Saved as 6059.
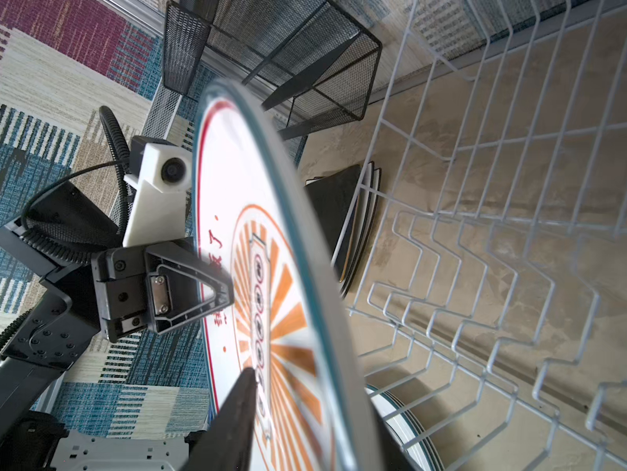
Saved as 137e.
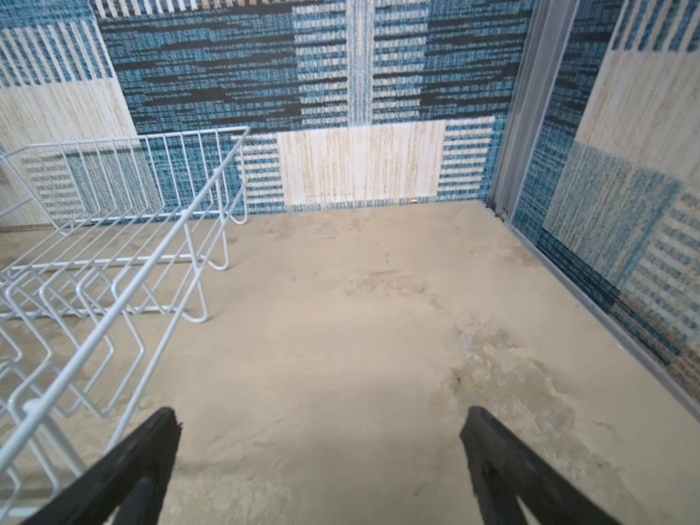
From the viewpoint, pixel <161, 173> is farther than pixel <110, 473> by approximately 381 mm.
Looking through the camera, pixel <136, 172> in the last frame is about 439 mm away.
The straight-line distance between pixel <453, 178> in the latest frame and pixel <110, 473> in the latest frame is 516 mm.
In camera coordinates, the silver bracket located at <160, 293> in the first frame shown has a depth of 197 mm.
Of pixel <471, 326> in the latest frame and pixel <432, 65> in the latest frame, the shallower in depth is pixel <471, 326> in the latest frame.
